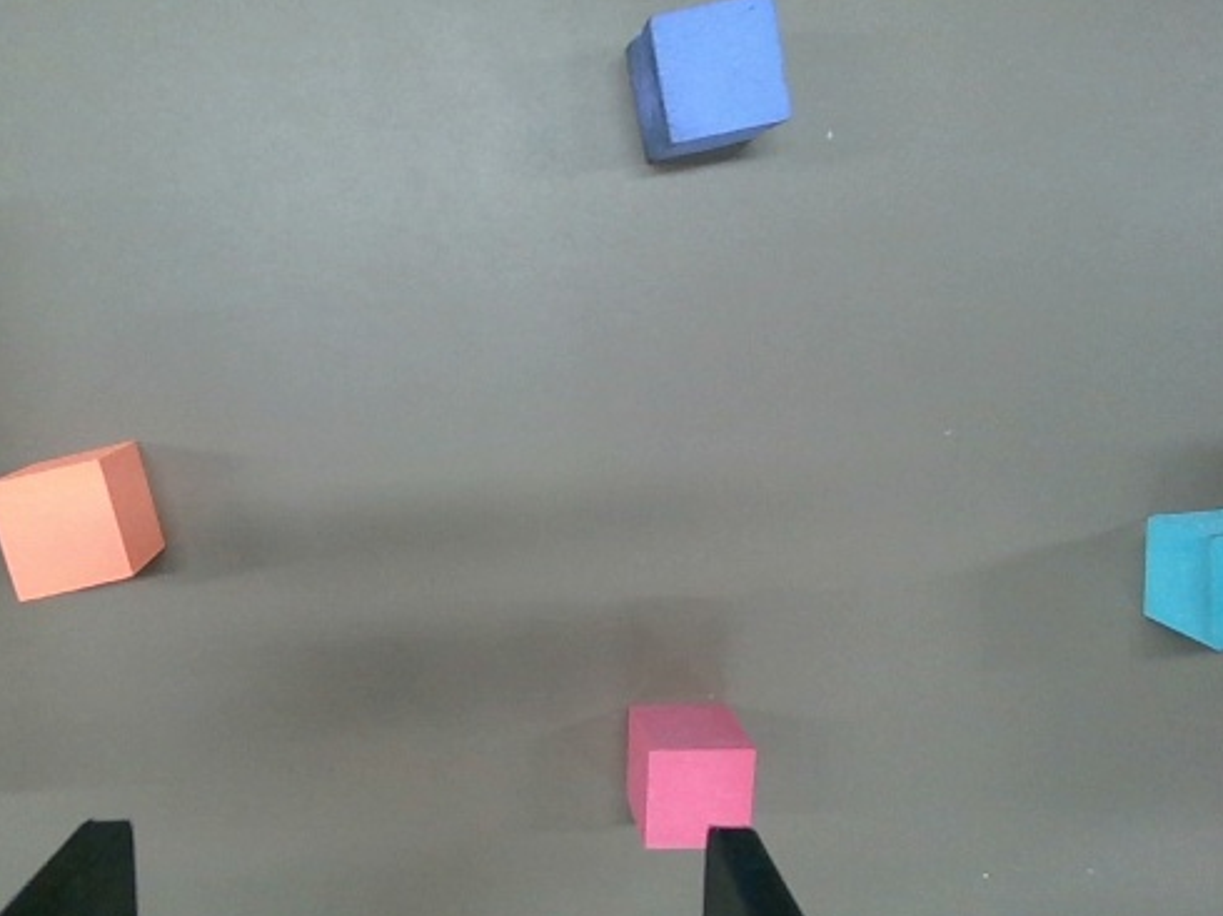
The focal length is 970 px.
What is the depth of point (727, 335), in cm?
53.4
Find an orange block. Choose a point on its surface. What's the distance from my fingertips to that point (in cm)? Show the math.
Where the fingertips would meet: at (423, 848), depth ≈ 16.4 cm
Orange block: at (73, 515), depth ≈ 47.8 cm
Forward = object depth − fingertip depth = 47.8 − 16.4 = 31.4 cm
Right of the fingertips ≈ -19.3 cm
Down from the fingertips ≈ -4.6 cm
Straight-line distance = √(forward² + right² + down²) = √(31.4² + (-19.3)² + (-4.6)²) = 37.1 cm
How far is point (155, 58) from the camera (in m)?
0.495
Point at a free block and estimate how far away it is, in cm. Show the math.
Location: (690, 752)
Opposite edges: (691, 705), (691, 847)
Size in the image = 847 − 705 = 142 px
Actual size ≈ 7.9 cm
Distance = focal length × actual size ÷ size in the image = 970 × 7.9 ÷ 142 = 54.0 cm
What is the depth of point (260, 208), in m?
0.512
